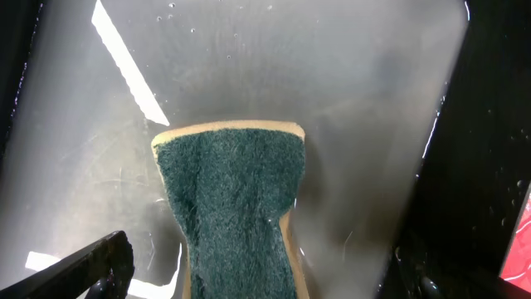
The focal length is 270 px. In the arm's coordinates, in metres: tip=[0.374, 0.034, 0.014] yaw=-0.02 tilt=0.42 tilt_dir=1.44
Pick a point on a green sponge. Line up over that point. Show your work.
Green sponge: at (232, 207)
Spot straight below the gripper: (263, 245)
Gap right in the image ≈ -0.011 m
Gap up in the image ≈ 0.015 m
Image right, in the arm's axes = (cos(yaw), sin(yaw)) = (cos(-0.02), sin(-0.02)) = (1.000, -0.020)
Image up, in the arm's axes = (-sin(yaw), cos(yaw)) = (0.020, 1.000)
Move = gap right × image right + gap up × image up = -0.011 × (1.000, -0.020) + 0.015 × (0.020, 1.000) = (-0.011, 0.015) m
New position = tip + move = (0.374, 0.034) + (-0.011, 0.015) = (0.363, 0.049) m
Distance to move = √((-0.011)² + 0.015²) = 0.019 m
Already lined up (within 0.02 m)? 0.019 < 0.02, so yes
